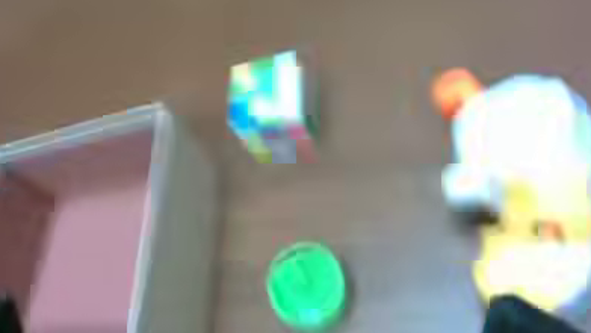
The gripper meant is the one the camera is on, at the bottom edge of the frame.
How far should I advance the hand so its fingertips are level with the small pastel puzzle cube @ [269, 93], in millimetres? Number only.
298

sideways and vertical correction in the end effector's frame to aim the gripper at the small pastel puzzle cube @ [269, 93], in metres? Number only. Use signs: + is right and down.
(+0.019, +0.054)

